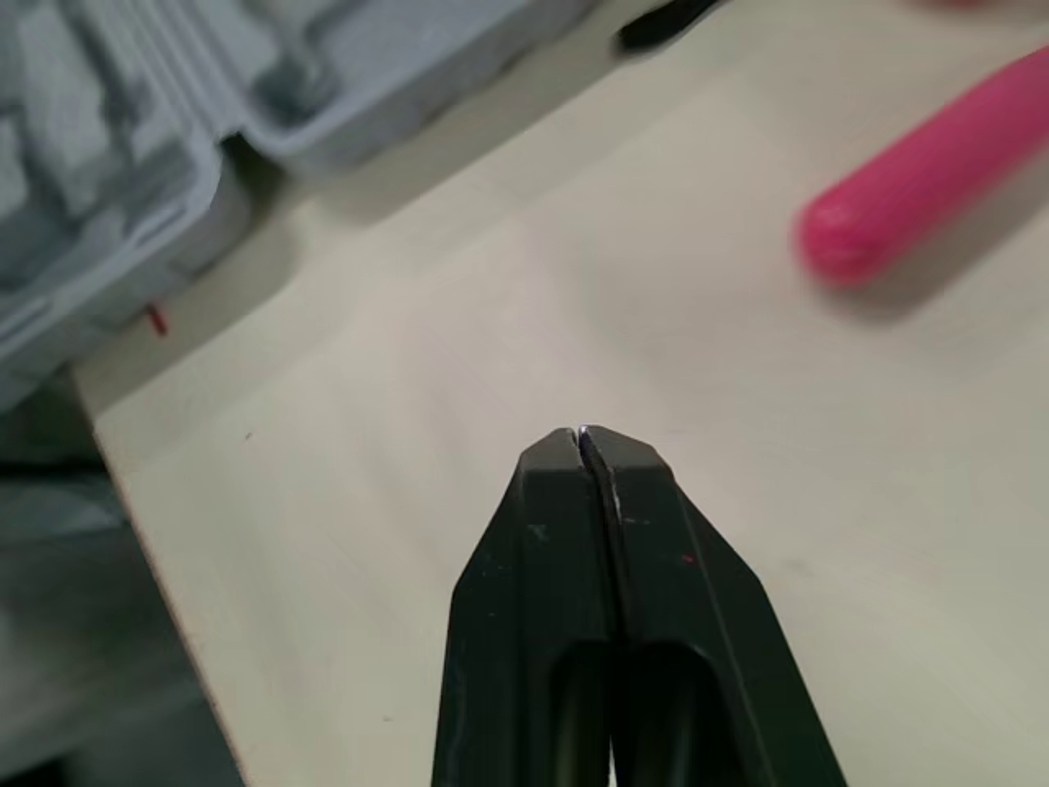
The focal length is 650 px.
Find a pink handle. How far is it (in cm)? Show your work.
Pixel: (923, 179)
Edge pixels: (911, 133), (965, 205)
Size in pixels = √((965 − 911)² + (205 − 133)²) = 90 px
Real size ≈ 1.9 cm
Distance from the camera = focal length × real size ÷ size in pixels = 650 × 1.9 ÷ 90 = 13.7 cm
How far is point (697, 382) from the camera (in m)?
0.148
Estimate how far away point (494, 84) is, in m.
0.174
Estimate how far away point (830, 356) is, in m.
0.144
